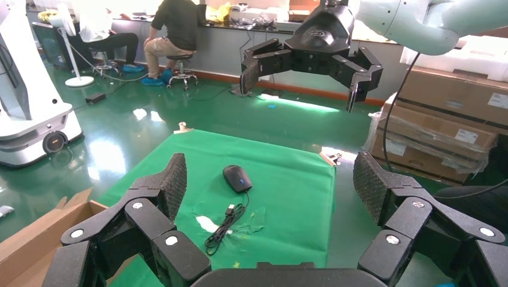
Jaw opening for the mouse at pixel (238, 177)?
5.9 centimeters.
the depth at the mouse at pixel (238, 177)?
70.8 centimeters.
